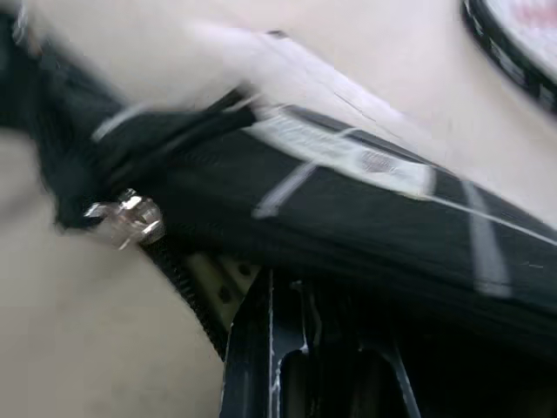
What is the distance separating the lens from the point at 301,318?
0.208 ft

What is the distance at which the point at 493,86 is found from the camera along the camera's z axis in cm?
23.8

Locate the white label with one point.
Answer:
[339, 152]

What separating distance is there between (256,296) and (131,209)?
0.032 meters

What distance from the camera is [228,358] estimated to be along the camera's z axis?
2.34 inches

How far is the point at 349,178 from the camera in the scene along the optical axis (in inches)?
3.37

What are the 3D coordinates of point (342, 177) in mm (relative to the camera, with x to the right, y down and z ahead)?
(17, -8, 86)

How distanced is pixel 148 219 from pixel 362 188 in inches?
1.93

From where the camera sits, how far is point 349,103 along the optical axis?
21.3 cm

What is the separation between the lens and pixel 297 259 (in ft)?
0.217

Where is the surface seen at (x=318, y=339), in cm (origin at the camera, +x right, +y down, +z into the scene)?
(0.8, 2.3, 6.1)

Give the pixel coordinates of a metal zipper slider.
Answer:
(126, 219)

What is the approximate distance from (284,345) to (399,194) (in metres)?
0.045

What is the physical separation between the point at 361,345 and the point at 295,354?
1.2 centimetres

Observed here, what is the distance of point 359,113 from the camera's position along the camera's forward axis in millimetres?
210

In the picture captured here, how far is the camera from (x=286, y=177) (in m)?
0.080
